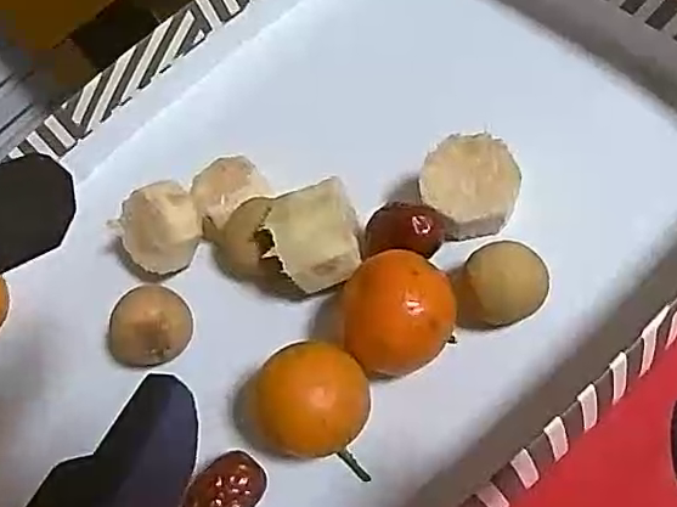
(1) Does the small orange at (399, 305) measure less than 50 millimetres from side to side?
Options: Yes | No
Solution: Yes
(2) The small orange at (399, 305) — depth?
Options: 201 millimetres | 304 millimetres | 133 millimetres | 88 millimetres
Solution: 201 millimetres
